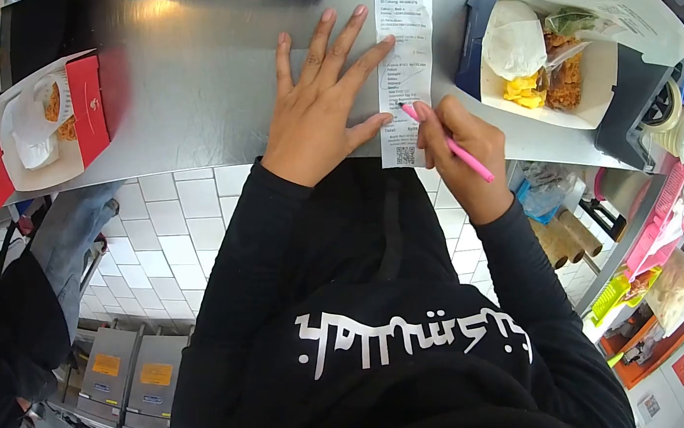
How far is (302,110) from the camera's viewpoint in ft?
0.826

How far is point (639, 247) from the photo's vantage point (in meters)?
0.533

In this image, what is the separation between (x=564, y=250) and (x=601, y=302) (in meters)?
0.552

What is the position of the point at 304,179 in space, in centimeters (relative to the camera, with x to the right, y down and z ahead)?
(-3.2, -2.9, 25.2)

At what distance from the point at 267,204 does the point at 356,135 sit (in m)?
0.104

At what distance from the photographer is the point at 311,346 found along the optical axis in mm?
219

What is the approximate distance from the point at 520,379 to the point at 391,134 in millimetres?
268

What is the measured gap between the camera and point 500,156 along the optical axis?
9.04 inches

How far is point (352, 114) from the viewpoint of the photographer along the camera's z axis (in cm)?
29.8

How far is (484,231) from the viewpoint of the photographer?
29.0 cm

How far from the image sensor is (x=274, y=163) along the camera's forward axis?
0.250 meters

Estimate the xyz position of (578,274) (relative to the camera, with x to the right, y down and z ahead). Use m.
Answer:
(2.133, 0.554, 2.081)

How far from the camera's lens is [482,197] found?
0.247 meters

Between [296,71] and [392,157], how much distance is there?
14.0 cm

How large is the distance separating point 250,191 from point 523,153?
33.2cm

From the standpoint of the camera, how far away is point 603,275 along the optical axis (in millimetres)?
676

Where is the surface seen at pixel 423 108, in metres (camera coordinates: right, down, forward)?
(0.064, -0.086, 0.227)
